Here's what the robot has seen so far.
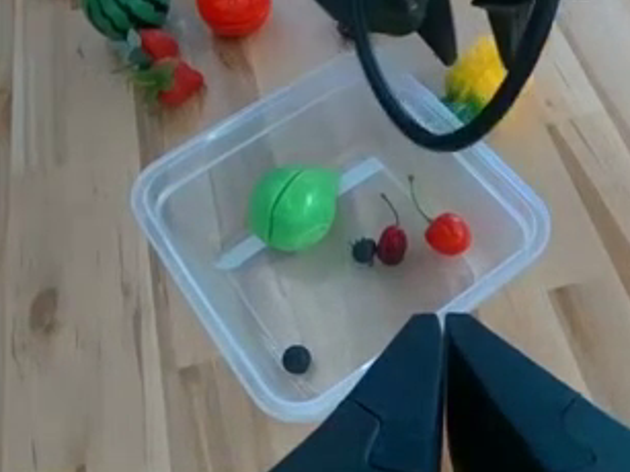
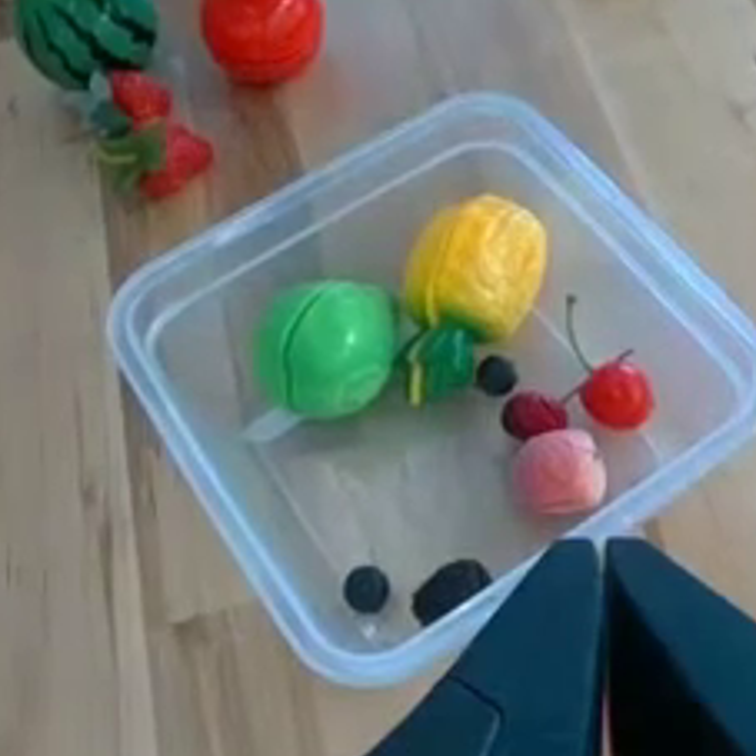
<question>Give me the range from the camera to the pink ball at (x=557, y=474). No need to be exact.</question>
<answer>The pink ball at (x=557, y=474) sits about 15 inches away.</answer>
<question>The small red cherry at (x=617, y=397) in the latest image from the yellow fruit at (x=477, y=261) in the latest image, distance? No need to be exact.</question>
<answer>About 3 inches, straight-line.</answer>
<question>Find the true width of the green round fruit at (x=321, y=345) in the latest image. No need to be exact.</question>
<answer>Looks like 2 inches.</answer>
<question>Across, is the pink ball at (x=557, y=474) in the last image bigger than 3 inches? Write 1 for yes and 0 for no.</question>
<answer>0</answer>
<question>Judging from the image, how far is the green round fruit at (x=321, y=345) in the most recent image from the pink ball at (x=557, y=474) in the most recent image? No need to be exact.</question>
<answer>Just about 4 inches.</answer>
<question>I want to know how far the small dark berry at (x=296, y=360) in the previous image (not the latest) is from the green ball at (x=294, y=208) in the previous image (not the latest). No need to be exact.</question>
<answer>Best guess: 3 inches.</answer>
